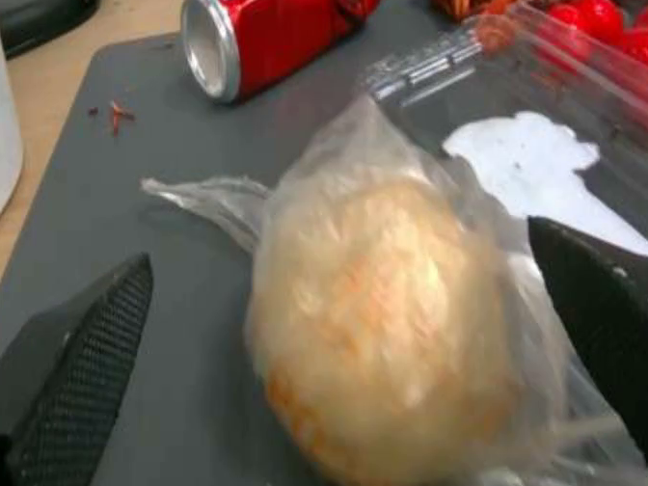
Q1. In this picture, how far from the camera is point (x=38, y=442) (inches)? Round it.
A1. About 3 inches from the camera.

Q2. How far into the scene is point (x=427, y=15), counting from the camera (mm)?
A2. That's 354 millimetres.

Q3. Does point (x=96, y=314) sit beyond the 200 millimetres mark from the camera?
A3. no

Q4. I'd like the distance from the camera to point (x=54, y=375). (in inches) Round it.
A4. I'd estimate 3 inches.

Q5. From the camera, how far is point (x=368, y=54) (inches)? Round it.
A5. Depth: 13 inches.

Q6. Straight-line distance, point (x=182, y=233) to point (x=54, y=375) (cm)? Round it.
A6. My estimate is 15 centimetres.

